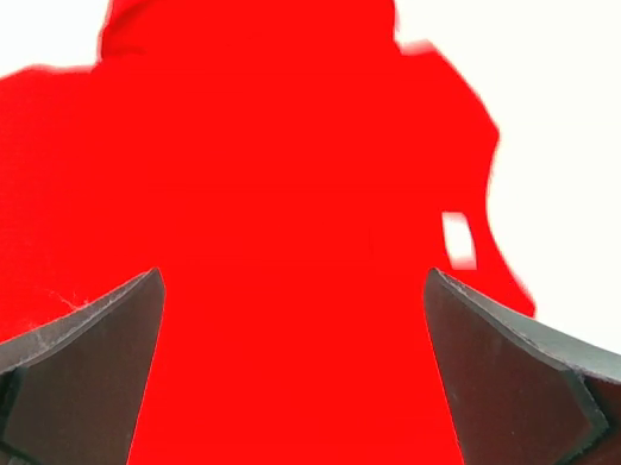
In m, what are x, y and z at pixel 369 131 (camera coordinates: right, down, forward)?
(0.042, -0.073, 0.332)

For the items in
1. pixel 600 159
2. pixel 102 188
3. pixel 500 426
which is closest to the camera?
pixel 500 426

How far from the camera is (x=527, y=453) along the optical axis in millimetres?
87

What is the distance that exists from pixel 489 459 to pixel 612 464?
4.3 cm

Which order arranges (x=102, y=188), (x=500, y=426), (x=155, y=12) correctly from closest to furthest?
(x=500, y=426)
(x=155, y=12)
(x=102, y=188)

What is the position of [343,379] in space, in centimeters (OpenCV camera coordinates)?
(2.4, 10.8, 34.5)

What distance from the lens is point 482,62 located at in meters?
0.33

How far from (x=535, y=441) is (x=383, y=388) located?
27.0 centimetres

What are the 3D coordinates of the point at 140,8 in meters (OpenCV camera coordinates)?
(-0.131, -0.173, 0.348)

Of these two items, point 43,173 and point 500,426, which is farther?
point 43,173

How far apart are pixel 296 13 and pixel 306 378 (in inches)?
10.55

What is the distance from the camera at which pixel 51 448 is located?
0.272 feet

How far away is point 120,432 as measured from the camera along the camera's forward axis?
11.5 cm

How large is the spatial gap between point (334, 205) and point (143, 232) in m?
0.15

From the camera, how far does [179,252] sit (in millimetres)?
361

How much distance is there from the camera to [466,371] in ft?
0.38

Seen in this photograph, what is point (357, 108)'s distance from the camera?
332 mm

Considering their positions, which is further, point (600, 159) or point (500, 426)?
point (600, 159)

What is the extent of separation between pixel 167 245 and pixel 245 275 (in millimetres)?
68

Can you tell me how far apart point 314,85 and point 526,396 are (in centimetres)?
28.4

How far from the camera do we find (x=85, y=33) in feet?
1.23

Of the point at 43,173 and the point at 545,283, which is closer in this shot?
the point at 545,283

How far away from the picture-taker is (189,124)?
0.35 m
